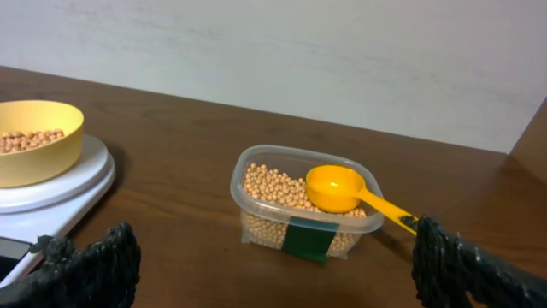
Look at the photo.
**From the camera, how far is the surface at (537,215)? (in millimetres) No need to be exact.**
Roughly 429 mm

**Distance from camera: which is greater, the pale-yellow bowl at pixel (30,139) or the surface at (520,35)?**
The surface at (520,35)

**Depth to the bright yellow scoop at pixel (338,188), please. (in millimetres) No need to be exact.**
Roughly 320 mm

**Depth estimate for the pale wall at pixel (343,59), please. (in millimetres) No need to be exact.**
Roughly 558 mm

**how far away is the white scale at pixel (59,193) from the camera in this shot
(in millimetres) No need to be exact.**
Roughly 275 mm

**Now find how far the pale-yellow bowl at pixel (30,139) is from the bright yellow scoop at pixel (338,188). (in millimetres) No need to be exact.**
Roughly 360 mm

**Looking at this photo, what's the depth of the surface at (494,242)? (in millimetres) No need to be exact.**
Roughly 359 mm

